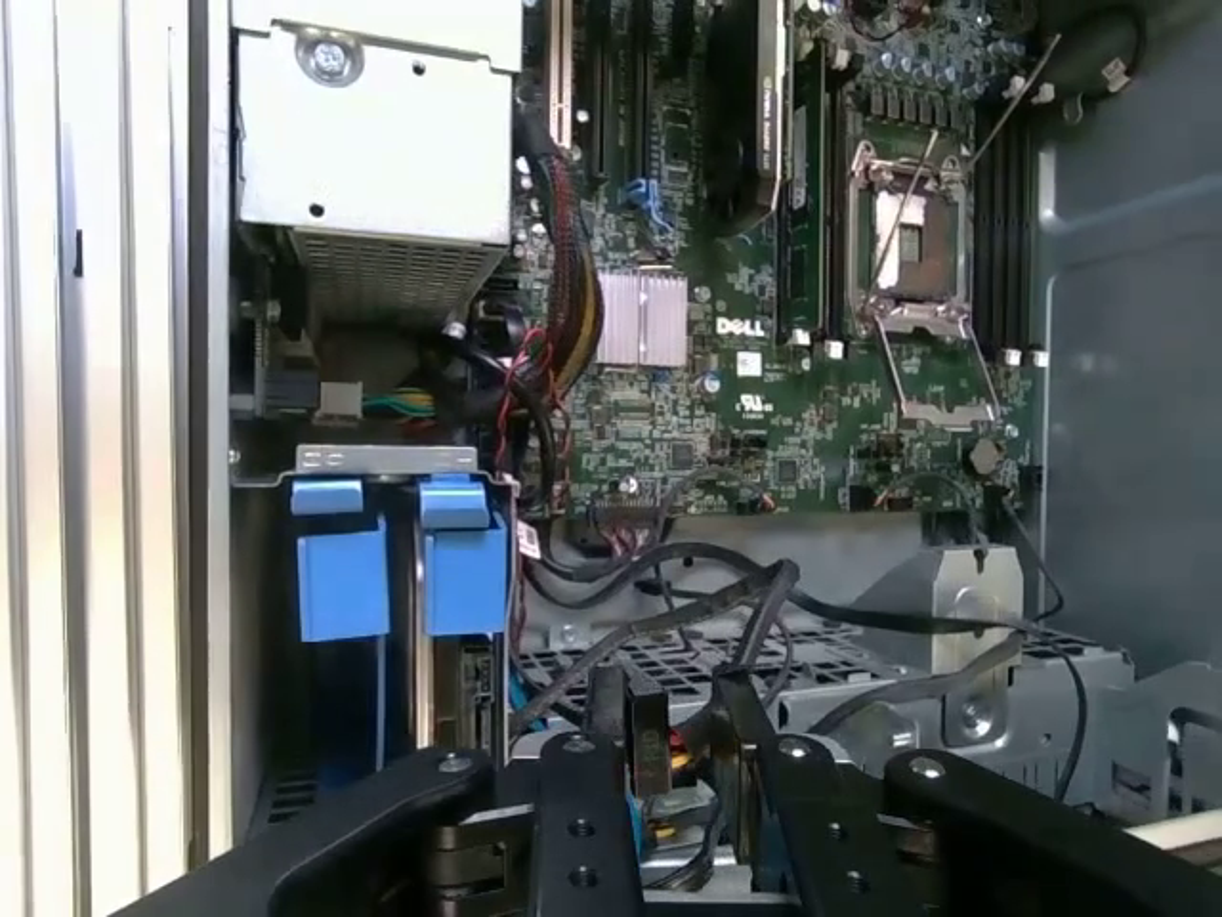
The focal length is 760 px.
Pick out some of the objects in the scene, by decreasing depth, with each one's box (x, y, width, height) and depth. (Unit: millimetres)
green motherboard: [565, 4, 476, 512]; 380 mm
black cable: [538, 466, 224, 119]; 351 mm
silver heat sink: [596, 271, 91, 98]; 346 mm
black graphics card: [703, 0, 84, 235]; 308 mm
black cable: [808, 634, 214, 102]; 275 mm
black cable: [514, 105, 91, 279]; 272 mm

